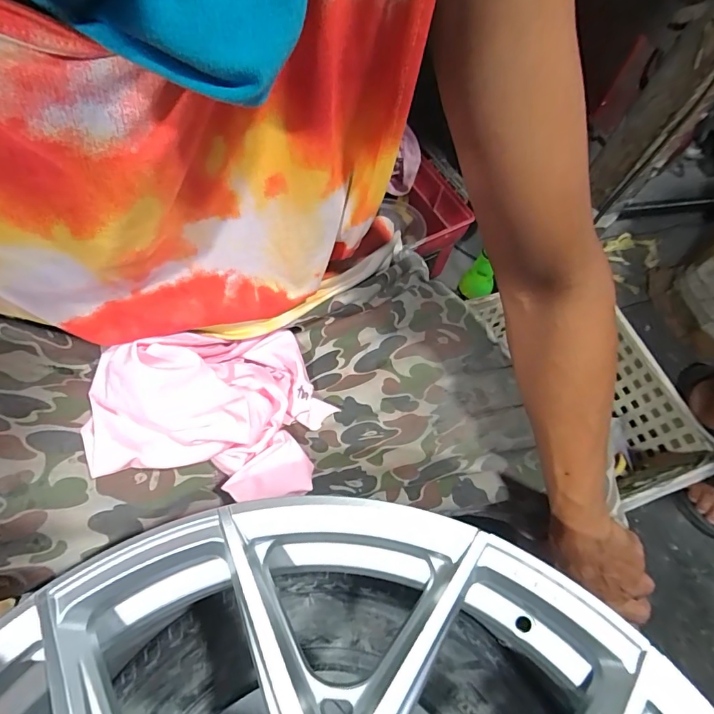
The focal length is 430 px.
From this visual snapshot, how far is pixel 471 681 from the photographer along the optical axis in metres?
0.426

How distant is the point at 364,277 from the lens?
43.7 cm

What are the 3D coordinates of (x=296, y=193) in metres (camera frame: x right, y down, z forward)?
(-0.040, -0.108, 0.283)

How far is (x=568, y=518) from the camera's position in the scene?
0.364 m

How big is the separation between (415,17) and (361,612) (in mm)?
493

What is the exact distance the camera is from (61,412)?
0.340 metres

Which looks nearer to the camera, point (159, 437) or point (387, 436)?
point (159, 437)

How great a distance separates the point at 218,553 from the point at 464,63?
338 mm

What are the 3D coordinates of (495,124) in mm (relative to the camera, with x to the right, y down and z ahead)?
(73, -122, 225)

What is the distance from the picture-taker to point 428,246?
73.7 cm

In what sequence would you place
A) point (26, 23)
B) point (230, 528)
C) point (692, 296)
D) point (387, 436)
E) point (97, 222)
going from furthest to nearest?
point (692, 296)
point (387, 436)
point (230, 528)
point (97, 222)
point (26, 23)

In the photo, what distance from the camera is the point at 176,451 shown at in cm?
34.8

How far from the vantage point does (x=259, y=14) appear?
171 millimetres

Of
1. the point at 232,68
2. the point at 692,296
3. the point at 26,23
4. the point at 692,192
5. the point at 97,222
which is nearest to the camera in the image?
the point at 26,23

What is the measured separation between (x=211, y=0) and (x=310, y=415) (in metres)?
0.309

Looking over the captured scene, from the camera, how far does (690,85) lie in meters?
0.417

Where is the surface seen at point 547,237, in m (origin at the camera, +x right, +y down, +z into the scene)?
(0.117, -0.073, 0.262)

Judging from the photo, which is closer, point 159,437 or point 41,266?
point 41,266

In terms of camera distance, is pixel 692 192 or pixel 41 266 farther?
pixel 692 192

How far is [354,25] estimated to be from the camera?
8.13 inches

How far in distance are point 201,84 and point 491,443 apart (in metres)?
0.366

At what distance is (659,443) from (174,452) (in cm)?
67.2

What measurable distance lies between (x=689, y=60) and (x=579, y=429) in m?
0.386
